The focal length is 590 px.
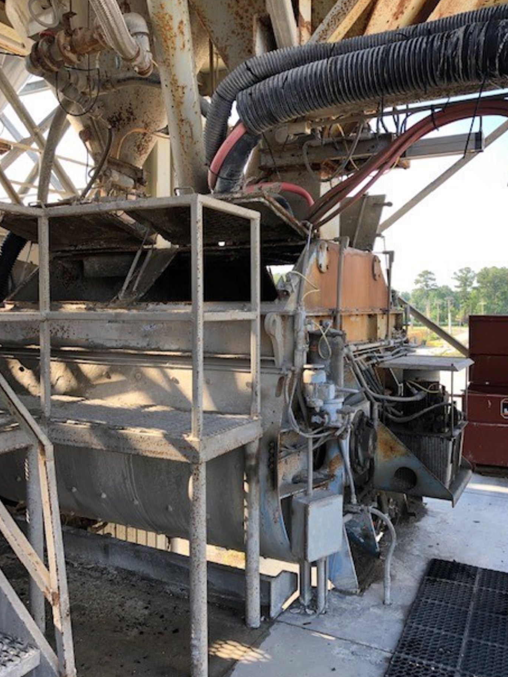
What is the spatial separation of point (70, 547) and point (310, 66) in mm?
3202

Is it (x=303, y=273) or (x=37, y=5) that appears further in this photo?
(x=37, y=5)

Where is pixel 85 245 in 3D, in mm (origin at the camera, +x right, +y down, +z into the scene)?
(-1094, -604, 3800)

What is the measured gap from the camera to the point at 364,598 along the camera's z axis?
3.32 metres

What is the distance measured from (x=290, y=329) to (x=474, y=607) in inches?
73.6

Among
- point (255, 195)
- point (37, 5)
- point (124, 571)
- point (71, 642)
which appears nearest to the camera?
point (71, 642)

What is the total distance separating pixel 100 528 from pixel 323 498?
2.68 m

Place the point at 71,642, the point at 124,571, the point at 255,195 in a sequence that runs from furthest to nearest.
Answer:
the point at 124,571 > the point at 255,195 > the point at 71,642

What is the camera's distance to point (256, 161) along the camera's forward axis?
4751 mm

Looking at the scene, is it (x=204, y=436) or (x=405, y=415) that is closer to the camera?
(x=204, y=436)

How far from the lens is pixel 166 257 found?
363cm

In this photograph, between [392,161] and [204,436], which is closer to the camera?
[204,436]

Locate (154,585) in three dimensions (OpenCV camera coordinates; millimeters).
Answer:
(-576, 1436, 3425)

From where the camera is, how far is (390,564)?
12.4 feet

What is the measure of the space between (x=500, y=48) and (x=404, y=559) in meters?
3.02

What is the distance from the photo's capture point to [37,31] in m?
4.13

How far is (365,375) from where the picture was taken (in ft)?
12.9

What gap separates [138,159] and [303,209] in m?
2.13

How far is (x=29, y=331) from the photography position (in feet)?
11.3

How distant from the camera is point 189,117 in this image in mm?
3602

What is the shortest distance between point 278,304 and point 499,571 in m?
2.31

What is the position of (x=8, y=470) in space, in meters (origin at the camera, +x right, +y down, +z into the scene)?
(-1.51, 0.82, 3.62)

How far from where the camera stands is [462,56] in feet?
8.89
